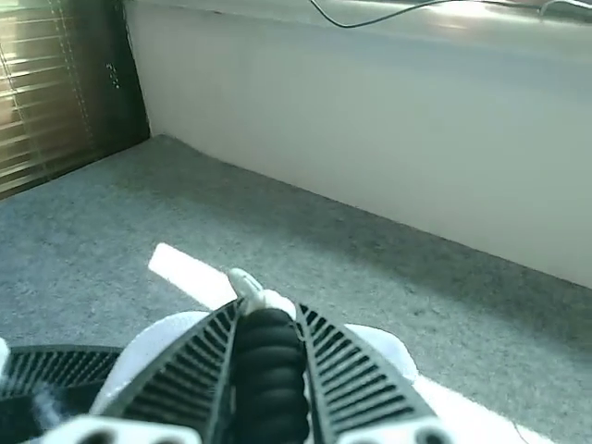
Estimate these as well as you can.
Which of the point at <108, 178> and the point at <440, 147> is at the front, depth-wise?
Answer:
point at <440, 147>
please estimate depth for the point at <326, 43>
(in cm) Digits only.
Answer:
59.4
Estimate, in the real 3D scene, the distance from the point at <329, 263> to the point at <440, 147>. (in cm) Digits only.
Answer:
21.9
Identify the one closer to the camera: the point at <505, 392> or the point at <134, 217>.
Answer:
point at <505, 392>
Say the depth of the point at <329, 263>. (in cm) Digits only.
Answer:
52.9
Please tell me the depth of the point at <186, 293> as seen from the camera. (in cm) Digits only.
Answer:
49.0
